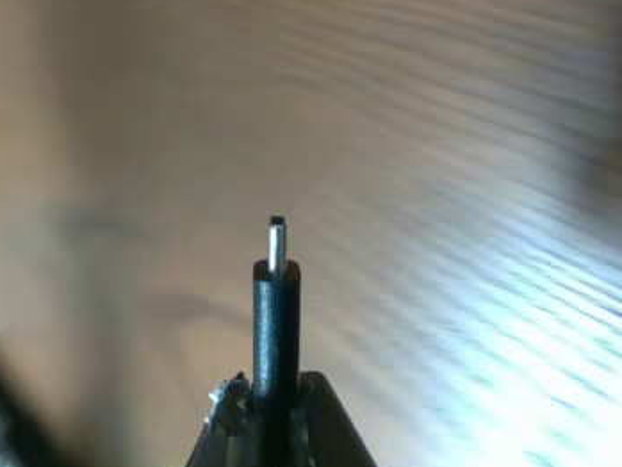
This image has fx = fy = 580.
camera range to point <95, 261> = 28 cm.
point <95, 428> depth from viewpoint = 31 cm.
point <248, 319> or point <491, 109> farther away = Point <248, 319>.
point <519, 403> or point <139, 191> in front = Point <519, 403>.
